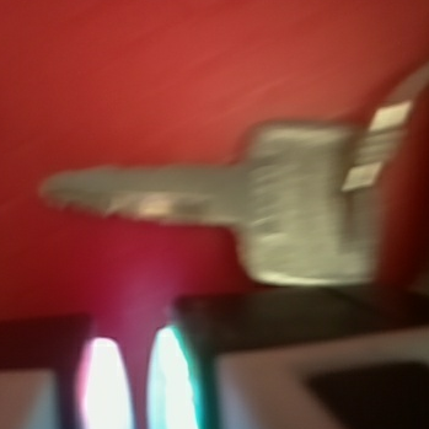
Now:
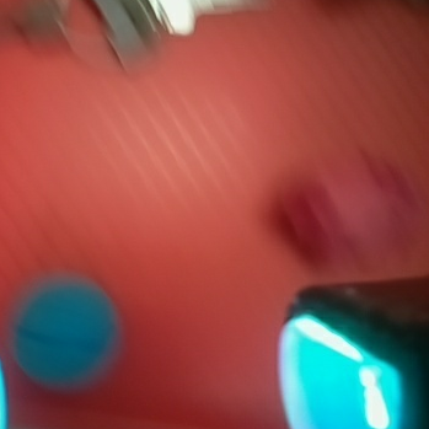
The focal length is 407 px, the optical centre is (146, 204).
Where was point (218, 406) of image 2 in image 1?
out of view
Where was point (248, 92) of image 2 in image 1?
out of view
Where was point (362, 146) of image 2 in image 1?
out of view
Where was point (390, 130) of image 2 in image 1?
out of view
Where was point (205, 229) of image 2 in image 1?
out of view
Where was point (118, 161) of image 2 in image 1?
out of view
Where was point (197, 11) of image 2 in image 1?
out of view
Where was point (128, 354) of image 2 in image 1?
out of view
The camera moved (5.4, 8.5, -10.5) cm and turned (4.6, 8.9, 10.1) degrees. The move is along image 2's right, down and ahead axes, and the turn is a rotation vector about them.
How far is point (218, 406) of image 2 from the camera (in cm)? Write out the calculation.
In image 1: out of view, so can't triangulate
Estimated depth ≈ 17.6 cm
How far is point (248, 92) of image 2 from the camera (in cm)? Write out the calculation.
In image 1: out of view, so can't triangulate
Estimated depth ≈ 18.2 cm
